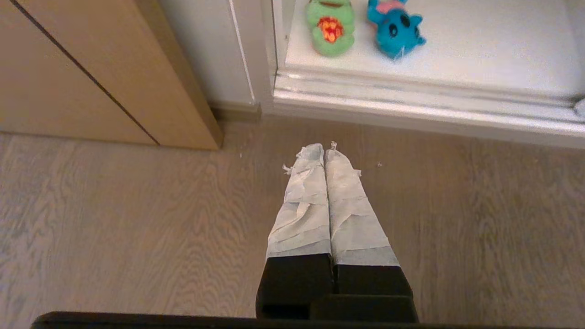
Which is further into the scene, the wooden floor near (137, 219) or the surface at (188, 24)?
the wooden floor near (137, 219)

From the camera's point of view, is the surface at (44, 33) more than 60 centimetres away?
nope

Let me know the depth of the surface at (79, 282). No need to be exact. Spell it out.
sixty-four centimetres

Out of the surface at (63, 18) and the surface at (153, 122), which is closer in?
the surface at (63, 18)

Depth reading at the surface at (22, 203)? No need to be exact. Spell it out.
seventy centimetres

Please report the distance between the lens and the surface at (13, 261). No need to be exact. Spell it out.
sixty-five centimetres

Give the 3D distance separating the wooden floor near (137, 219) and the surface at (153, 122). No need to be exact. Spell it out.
twenty-four centimetres

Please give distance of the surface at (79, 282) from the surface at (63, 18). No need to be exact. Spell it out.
fifty-four centimetres

